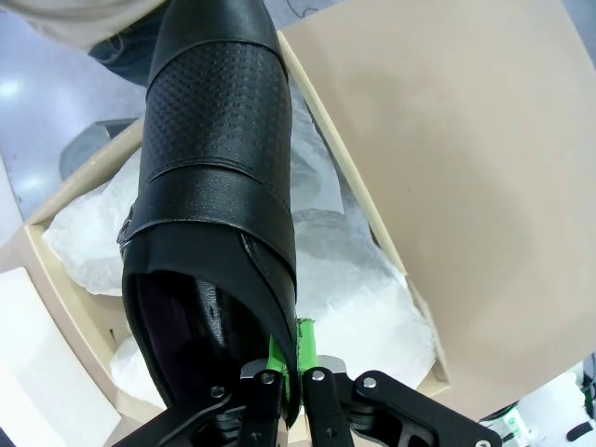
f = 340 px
Q1. Guess how far the spot at 553,413 is from the lens. Give it in cm.
A1. 43.6 cm.

Q2. From where the camera stands, is the spot at 516,190 or the spot at 269,92 closer?
A2. That's the spot at 269,92.

Q3. If you measured from the camera, would the spot at 550,181 or the spot at 277,134 be closer?
A3. Pretty sure it's the spot at 277,134.

Q4. Give me the direct distance from the spot at 269,92 to the spot at 341,252. Give it in cm.
A4. I get 17.6 cm.

Q5. Depth estimate for the spot at 227,78, please. Give it in cm.
A5. 12.8 cm, roughly.

Q6. What's the distance from my viewpoint to the spot at 341,252? Give it in cm.
A6. 28.6 cm or so.

